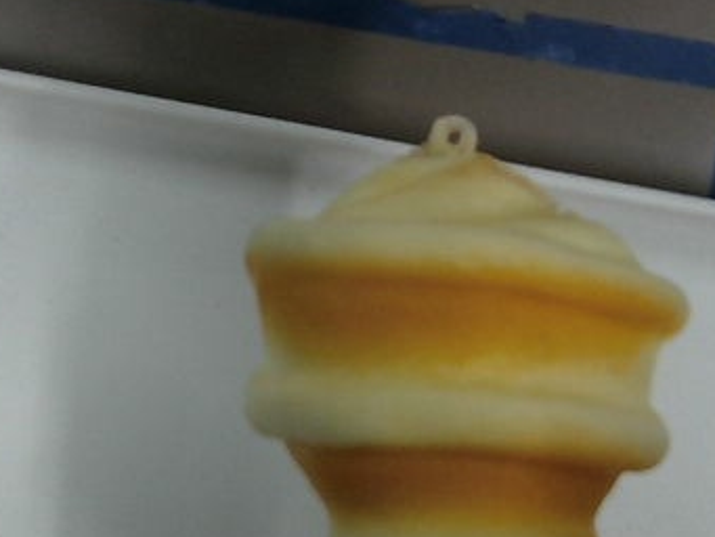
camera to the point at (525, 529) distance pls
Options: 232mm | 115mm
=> 115mm
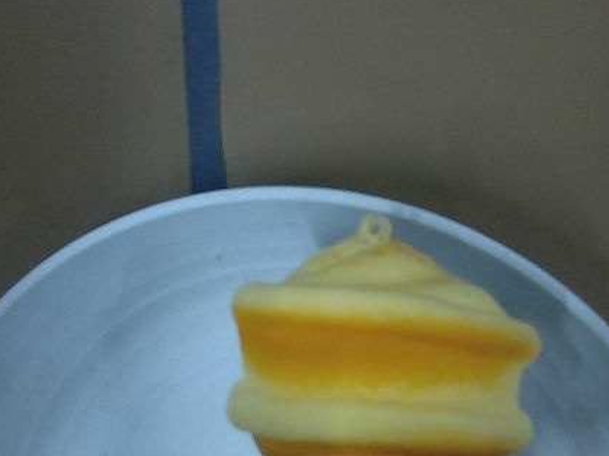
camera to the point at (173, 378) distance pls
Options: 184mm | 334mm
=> 184mm
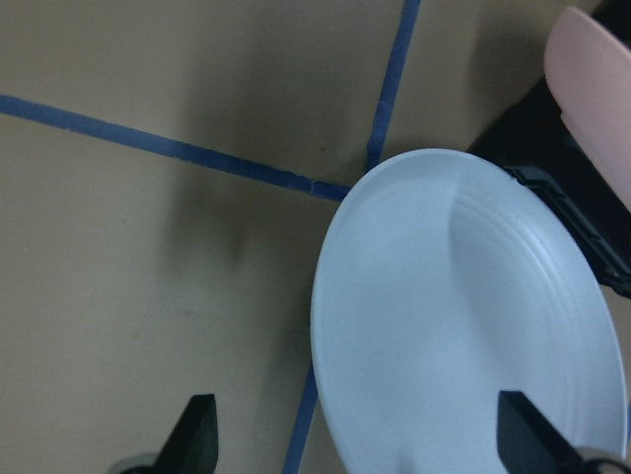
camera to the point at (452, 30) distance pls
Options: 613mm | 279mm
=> 279mm
